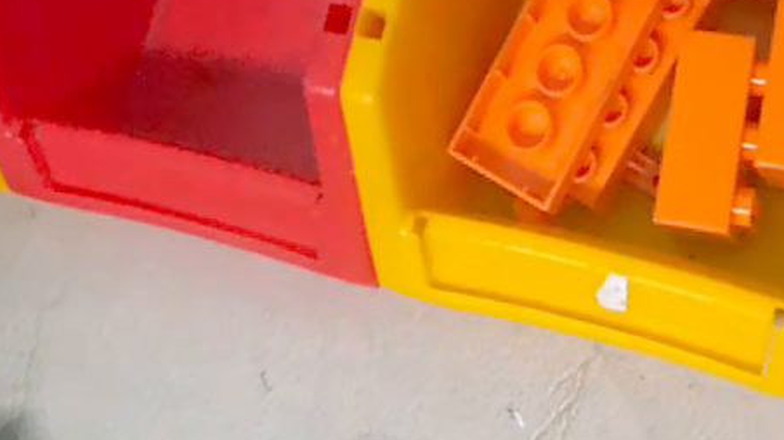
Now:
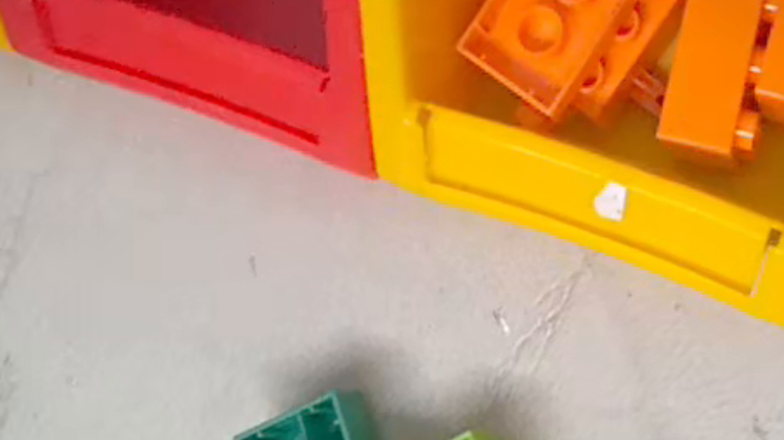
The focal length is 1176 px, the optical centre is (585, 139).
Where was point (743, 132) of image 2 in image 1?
[740, 209]
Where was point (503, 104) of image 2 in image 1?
[499, 204]
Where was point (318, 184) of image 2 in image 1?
[322, 295]
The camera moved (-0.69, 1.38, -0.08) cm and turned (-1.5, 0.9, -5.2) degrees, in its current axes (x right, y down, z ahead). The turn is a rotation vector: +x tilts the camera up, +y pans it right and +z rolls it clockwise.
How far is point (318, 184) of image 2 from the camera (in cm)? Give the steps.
Match in image 1: (322, 295)
Lens distortion: small, but non-square pixels can throw off triangulation
Estimated depth ≈ 35.1 cm
